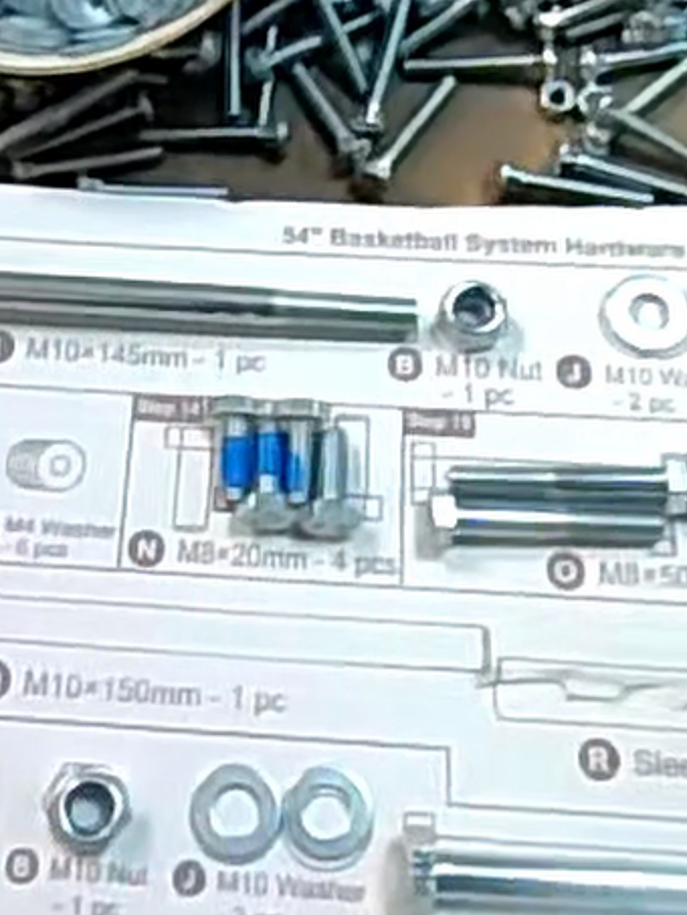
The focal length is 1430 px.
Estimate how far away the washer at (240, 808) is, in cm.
31.5
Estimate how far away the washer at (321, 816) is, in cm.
31.5
